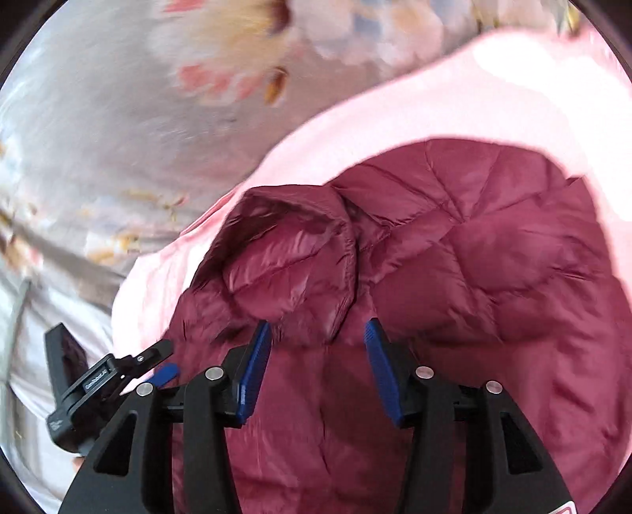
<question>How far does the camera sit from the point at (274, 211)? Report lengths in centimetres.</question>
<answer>23.7</answer>
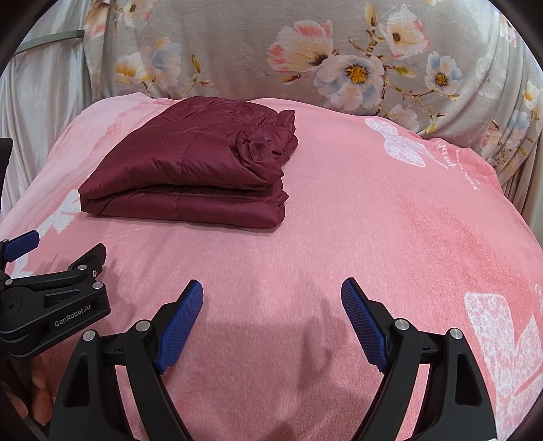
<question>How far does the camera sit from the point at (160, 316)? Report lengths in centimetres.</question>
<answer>7.8</answer>
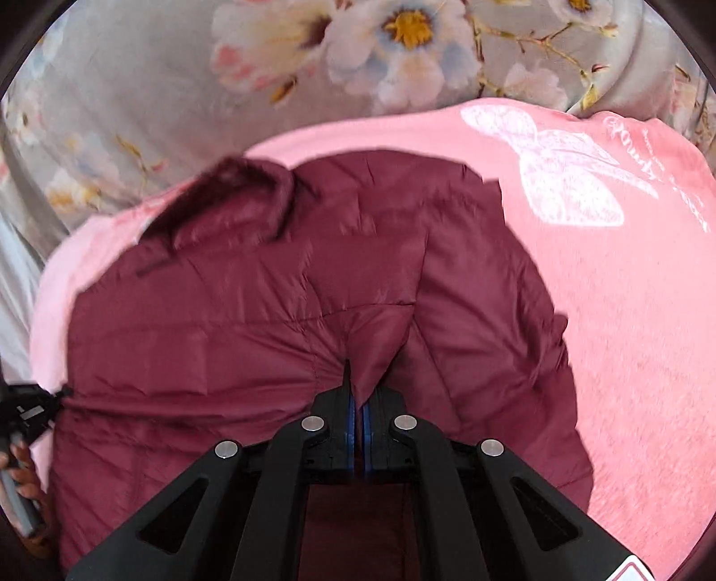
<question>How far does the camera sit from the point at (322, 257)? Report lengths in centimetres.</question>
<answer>14.7</answer>
